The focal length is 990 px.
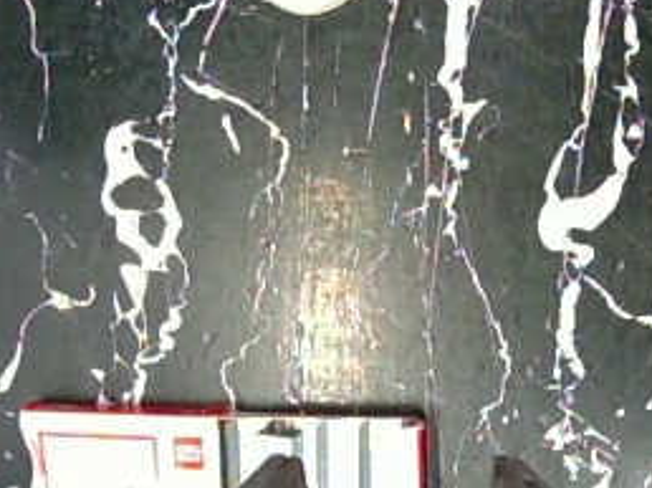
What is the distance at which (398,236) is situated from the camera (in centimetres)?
27.7

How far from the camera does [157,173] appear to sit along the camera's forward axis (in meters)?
0.300

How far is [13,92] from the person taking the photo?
1.030 feet

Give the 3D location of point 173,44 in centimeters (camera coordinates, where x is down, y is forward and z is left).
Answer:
(-5.6, 29.5, 4.3)

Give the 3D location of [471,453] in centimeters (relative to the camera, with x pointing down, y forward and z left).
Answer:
(5.9, 27.4, -4.1)

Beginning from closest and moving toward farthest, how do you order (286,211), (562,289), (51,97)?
(562,289), (286,211), (51,97)

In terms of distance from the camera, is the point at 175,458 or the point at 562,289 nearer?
the point at 562,289

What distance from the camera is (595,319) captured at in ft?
0.853

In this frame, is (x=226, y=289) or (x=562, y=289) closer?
(x=562, y=289)

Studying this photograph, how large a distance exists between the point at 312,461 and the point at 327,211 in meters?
0.072

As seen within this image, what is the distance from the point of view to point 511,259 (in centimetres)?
26.6

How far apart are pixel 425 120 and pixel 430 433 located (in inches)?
3.44

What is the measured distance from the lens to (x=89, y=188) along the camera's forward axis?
0.308 m

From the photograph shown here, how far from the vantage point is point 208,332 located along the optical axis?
29.9 cm

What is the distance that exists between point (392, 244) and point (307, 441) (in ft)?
0.207

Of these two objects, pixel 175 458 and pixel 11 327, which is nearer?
pixel 175 458

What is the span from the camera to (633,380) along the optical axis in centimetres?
25.8

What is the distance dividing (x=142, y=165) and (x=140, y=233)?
20mm

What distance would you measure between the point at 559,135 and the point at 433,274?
0.051 m

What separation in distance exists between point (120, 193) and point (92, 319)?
0.133 ft

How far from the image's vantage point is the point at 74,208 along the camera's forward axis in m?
0.311

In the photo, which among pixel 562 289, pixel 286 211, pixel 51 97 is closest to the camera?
pixel 562 289

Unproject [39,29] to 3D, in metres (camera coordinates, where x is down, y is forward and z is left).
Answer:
(-0.062, 0.309, 0.084)
